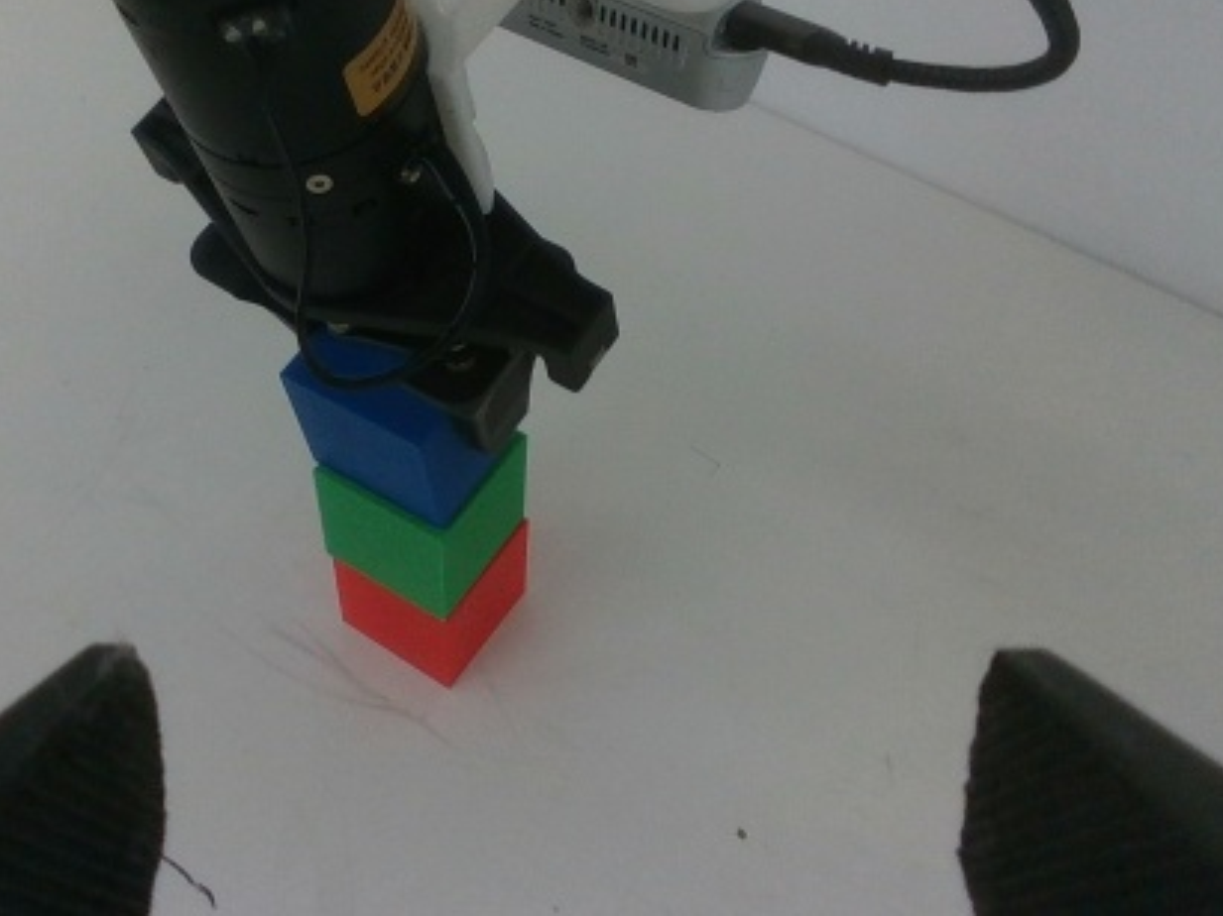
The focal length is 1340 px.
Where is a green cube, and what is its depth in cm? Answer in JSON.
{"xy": [424, 560], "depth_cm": 42.7}
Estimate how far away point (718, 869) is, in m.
0.45
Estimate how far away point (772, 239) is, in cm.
63.7
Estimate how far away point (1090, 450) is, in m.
0.56
